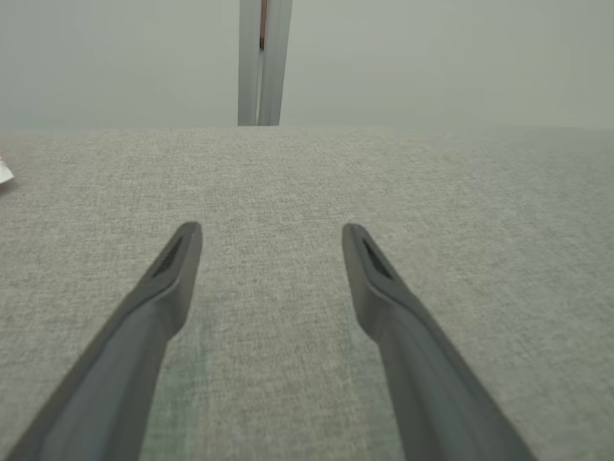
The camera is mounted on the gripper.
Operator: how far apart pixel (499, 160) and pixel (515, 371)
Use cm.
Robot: 18.6
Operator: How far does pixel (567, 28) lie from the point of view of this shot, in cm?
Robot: 68.5
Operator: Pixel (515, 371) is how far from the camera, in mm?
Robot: 116
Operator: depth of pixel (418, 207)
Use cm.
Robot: 18.7
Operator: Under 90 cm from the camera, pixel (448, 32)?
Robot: Yes.
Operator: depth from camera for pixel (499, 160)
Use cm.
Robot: 25.9
